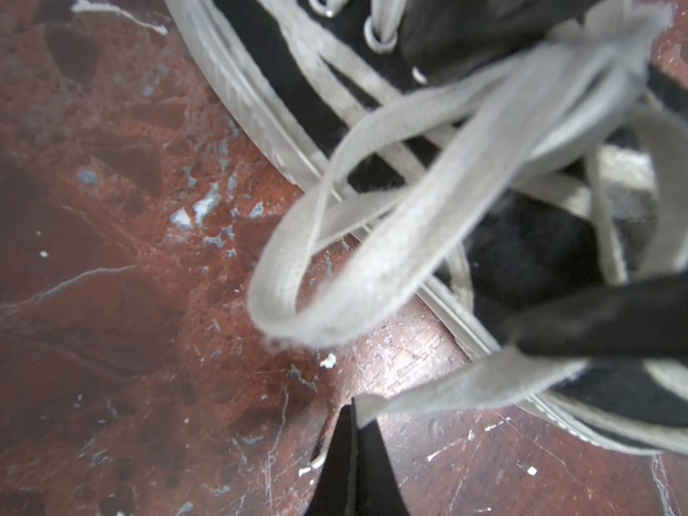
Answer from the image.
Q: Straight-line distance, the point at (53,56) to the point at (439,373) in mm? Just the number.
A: 173
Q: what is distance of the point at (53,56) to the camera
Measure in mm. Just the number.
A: 96
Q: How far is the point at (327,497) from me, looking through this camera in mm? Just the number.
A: 61
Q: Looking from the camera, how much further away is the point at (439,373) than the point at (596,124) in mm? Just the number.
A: 76
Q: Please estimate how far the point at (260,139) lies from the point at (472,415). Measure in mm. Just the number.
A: 137
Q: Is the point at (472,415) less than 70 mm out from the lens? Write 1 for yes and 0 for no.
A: 0
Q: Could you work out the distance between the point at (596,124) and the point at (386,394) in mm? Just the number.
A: 108
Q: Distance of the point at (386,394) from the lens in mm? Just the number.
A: 121
